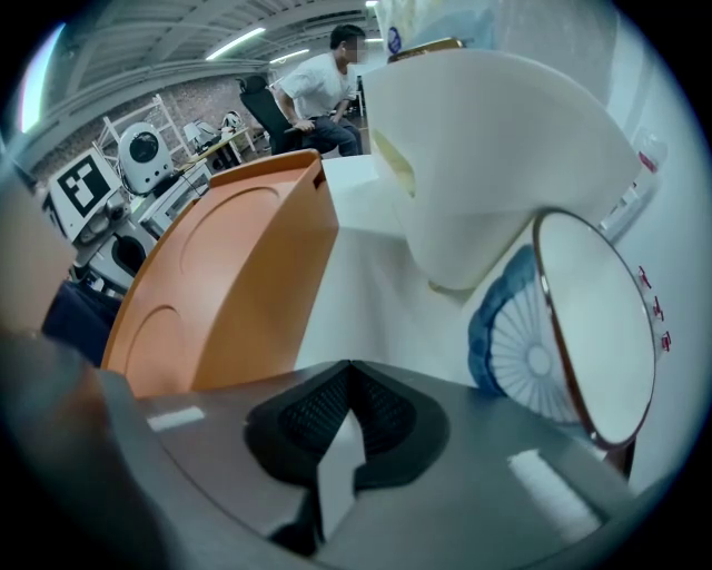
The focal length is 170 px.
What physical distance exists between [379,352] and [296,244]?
3.81 inches

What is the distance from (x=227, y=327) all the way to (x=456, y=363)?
14.2 cm

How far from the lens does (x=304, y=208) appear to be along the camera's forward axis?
0.373 feet

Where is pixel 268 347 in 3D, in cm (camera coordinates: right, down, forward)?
(-5.3, 4.1, 9.2)

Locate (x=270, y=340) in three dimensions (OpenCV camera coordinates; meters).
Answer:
(-0.052, 0.037, 0.094)

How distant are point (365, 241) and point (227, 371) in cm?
15.0

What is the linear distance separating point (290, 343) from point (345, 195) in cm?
18.3

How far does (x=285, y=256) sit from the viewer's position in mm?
101

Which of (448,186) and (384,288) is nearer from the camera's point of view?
(448,186)

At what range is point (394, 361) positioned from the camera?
0.365ft

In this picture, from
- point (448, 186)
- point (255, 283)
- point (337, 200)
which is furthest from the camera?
point (337, 200)

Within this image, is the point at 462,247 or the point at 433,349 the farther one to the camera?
the point at 433,349

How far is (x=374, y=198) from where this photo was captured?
19.2cm

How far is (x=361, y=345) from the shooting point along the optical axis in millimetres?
120

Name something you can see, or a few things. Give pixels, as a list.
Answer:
- blue-patterned plate [579, 334]

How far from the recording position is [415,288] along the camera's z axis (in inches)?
5.25

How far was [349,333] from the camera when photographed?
12.6 cm

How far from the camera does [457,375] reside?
99 mm
